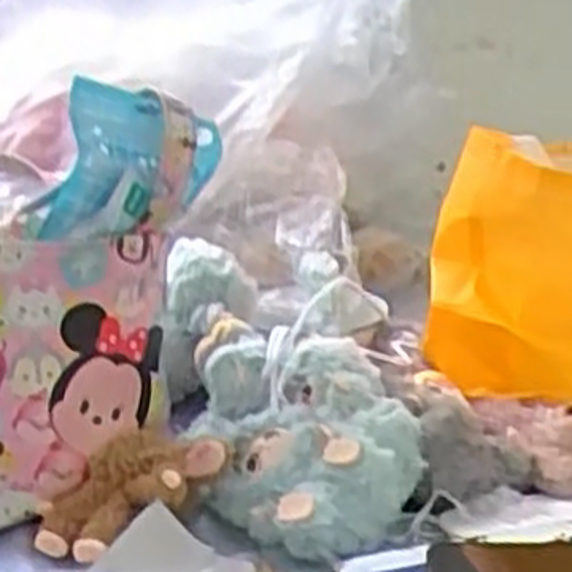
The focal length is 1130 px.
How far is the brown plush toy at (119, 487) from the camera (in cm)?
76.9
